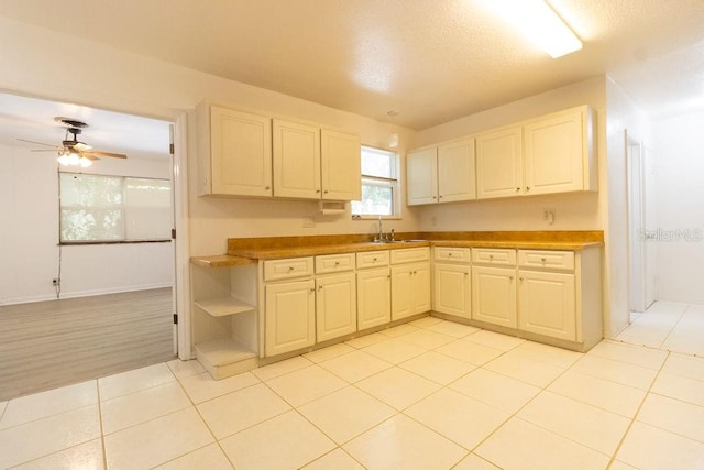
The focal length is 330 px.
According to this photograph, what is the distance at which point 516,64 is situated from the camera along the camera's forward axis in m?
2.82

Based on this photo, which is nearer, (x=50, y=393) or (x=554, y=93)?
(x=50, y=393)

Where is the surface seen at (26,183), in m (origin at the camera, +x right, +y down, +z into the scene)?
(-5.09, -0.81, 5.18)

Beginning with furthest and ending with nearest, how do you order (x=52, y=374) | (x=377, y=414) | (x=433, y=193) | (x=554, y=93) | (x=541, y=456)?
(x=433, y=193) → (x=554, y=93) → (x=52, y=374) → (x=377, y=414) → (x=541, y=456)

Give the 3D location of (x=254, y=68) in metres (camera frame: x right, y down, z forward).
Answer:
(-0.83, -1.42, 2.83)

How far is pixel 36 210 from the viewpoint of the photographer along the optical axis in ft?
17.3

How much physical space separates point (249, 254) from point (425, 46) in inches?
83.1

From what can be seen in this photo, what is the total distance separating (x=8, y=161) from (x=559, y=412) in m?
7.45

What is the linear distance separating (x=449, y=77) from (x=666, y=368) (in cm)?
287

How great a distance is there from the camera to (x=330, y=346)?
3018mm

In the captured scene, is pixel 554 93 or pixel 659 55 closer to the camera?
pixel 659 55

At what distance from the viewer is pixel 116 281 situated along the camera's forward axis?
5.92m

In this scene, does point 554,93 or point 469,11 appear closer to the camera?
point 469,11

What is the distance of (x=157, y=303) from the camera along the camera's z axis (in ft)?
16.5

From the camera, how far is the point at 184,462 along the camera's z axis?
1540 millimetres

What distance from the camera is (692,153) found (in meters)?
4.15

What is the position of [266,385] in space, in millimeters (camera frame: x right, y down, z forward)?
(-592, 1047, 2301)

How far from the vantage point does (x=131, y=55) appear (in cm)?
255

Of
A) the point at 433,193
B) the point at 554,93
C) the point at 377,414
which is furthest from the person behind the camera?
the point at 433,193

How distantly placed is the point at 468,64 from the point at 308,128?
1.51 m

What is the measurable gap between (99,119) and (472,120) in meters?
4.54

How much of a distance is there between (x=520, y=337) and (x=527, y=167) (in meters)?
1.64

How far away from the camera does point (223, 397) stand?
7.02ft
